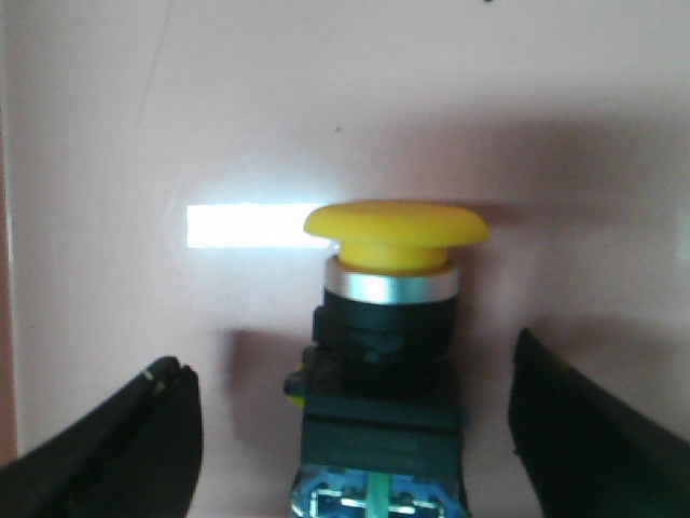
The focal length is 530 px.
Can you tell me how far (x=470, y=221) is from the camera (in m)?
0.11

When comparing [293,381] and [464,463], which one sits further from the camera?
[464,463]

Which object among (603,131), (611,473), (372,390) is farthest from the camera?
(603,131)

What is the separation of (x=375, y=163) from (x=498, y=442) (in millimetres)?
80

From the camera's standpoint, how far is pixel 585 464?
0.295ft

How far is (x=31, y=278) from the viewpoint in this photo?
154 millimetres

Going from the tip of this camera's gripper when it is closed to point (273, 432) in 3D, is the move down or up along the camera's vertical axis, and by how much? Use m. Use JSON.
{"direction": "down", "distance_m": 0.020}

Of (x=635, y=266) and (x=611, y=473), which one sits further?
(x=635, y=266)

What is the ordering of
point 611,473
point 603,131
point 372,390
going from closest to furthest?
point 611,473
point 372,390
point 603,131

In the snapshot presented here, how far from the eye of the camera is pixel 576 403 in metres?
0.09

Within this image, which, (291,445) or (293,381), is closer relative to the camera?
(293,381)

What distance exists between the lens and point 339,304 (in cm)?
11.0

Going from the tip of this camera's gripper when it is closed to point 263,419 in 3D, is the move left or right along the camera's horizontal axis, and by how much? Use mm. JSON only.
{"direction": "left", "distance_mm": 25}

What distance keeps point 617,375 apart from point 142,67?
0.15 metres

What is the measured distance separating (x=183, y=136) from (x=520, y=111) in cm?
8.9

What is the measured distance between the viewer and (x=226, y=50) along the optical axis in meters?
0.14

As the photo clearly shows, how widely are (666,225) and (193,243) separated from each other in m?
0.12

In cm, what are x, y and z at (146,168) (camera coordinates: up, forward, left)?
(2.1, 14.7, 5.4)

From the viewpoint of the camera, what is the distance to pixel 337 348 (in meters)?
0.11

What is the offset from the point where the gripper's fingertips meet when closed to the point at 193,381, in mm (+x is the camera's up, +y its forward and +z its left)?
(-1, 13, 39)

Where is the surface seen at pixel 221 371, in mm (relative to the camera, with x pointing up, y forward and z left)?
(-35, 149, 34)

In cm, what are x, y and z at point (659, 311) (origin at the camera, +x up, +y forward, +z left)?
(-1.6, 13.3, -7.9)

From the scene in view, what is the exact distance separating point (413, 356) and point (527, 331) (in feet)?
0.13

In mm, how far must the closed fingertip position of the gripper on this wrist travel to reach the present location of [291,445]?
42

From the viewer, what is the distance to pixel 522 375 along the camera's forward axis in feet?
0.42

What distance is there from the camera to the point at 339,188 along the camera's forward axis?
14.1 cm

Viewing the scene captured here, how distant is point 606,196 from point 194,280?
0.11 metres
